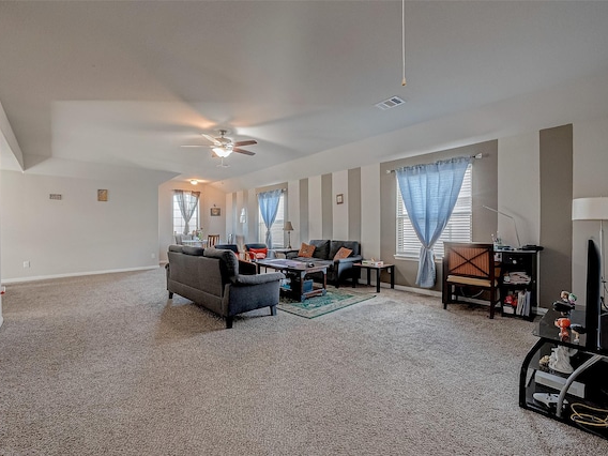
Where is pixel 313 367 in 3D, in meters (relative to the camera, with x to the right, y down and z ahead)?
(0.07, 1.18, 2.56)

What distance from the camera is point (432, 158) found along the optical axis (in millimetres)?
5254

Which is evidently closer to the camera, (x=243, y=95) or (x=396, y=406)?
(x=396, y=406)

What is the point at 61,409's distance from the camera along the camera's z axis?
1.93m

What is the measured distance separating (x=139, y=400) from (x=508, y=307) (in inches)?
171

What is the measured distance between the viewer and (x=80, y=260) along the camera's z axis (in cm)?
726

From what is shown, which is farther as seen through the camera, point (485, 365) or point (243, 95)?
point (243, 95)

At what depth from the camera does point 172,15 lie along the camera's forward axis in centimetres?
211

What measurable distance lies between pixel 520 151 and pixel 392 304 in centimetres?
279

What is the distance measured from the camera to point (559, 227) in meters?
4.05

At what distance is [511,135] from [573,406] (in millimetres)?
3585

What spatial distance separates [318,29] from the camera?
231 centimetres

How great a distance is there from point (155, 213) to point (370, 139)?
6424 millimetres

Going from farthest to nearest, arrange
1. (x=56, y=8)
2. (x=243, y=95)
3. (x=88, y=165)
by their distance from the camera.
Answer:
(x=88, y=165), (x=243, y=95), (x=56, y=8)

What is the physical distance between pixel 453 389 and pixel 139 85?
157 inches

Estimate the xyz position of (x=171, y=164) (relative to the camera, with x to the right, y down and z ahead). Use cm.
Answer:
(-312, -150, 701)

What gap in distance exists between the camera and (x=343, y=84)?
318 cm

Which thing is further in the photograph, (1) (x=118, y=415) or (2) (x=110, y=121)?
(2) (x=110, y=121)

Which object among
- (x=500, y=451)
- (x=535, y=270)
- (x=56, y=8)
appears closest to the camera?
(x=500, y=451)

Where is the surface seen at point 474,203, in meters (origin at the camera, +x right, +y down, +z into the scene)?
(2.63, -0.37, 4.80)

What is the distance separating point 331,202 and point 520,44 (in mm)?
4720

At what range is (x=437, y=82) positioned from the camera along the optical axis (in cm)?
320

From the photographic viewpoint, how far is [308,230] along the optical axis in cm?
760
